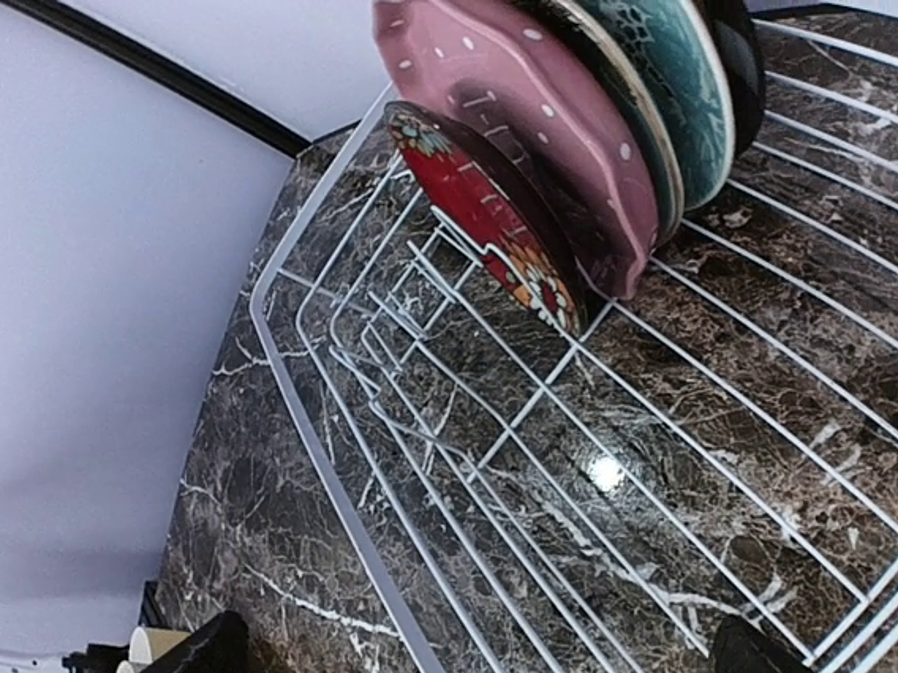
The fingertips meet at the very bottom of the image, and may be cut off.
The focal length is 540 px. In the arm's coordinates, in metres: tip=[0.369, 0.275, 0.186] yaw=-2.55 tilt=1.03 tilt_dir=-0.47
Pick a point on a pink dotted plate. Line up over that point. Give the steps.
Pink dotted plate: at (467, 59)
Going straight down, the gripper lands at: (720, 606)
Offset right in the picture ≈ -0.029 m
Offset up in the picture ≈ 0.234 m
Picture right, in the arm's axes = (cos(yaw), sin(yaw)) = (cos(-2.55), sin(-2.55)) = (-0.830, -0.558)
Picture up, in the arm's axes = (-sin(yaw), cos(yaw)) = (0.558, -0.830)
Move = offset right × picture right + offset up × picture up = -0.029 × (-0.830, -0.558) + 0.234 × (0.558, -0.830) = (0.155, -0.178) m
New position = tip + move = (0.369, 0.275) + (0.155, -0.178) = (0.524, 0.097) m
Length of the move = √(0.155² + (-0.178)²) = 0.236 m
Already lined up (within 0.02 m)? 0.236 ≥ 0.02, so no
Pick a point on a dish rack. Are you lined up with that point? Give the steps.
Dish rack: at (762, 443)
Going straight down, the gripper lands at: (720, 606)
Offset right in the picture ≈ 0.029 m
Offset up in the picture ≈ 0.073 m
Picture right, in the arm's axes = (cos(yaw), sin(yaw)) = (cos(-2.55), sin(-2.55)) = (-0.830, -0.558)
Picture up, in the arm's axes = (-sin(yaw), cos(yaw)) = (0.558, -0.830)
Move = offset right × picture right + offset up × picture up = 0.029 × (-0.830, -0.558) + 0.073 × (0.558, -0.830) = (0.017, -0.077) m
New position = tip + move = (0.369, 0.275) + (0.017, -0.077) = (0.386, 0.198) m
Length of the move = √(0.017² + (-0.077)²) = 0.079 m
Lined up (within 0.02 m)? 0.079 ≥ 0.02, so no
